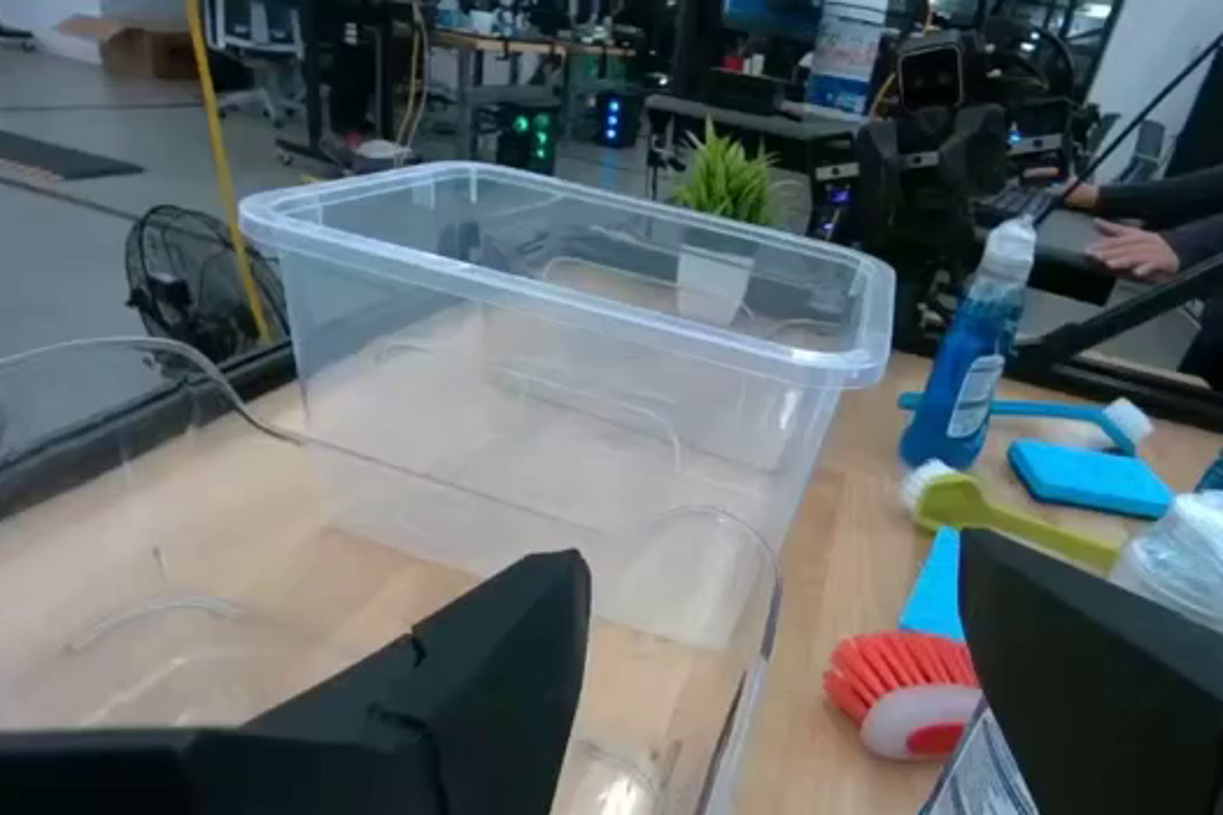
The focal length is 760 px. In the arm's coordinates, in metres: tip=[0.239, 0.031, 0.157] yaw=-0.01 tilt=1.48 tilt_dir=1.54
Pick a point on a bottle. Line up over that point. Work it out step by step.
Bottle: pixel (942, 438)
Where the gripper would land: below the picture
Error right in the picture: about 0.179 m
Error up in the picture: about 0.361 m
Picture right, in the arm's axes = (cos(yaw), sin(yaw)) = (cos(-0.01), sin(-0.01)) = (1.000, -0.010)
Picture up, in the arm's axes = (-sin(yaw), cos(yaw)) = (0.010, 1.000)
Move = error right * picture right + error up * picture up = 0.179 * (1.000, -0.010) + 0.361 * (0.010, 1.000) = (0.183, 0.359) m
Target = tip + move = (0.239, 0.031) + (0.183, 0.359) = (0.422, 0.390) m
Distance to move = sqrt(0.183^2 + 0.359^2) = 0.403 m
Lined up already (within 0.02 m)? 0.403 >= 0.02, so no
